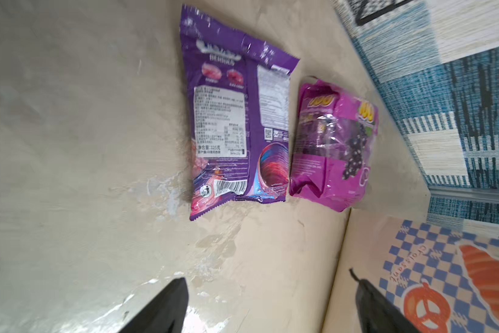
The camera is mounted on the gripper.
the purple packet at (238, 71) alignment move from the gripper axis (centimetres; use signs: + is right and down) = [-2.9, -8.3]
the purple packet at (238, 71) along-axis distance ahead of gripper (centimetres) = 15.9
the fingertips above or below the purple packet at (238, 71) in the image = below
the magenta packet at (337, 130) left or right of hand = right
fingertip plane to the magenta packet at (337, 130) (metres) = 0.189
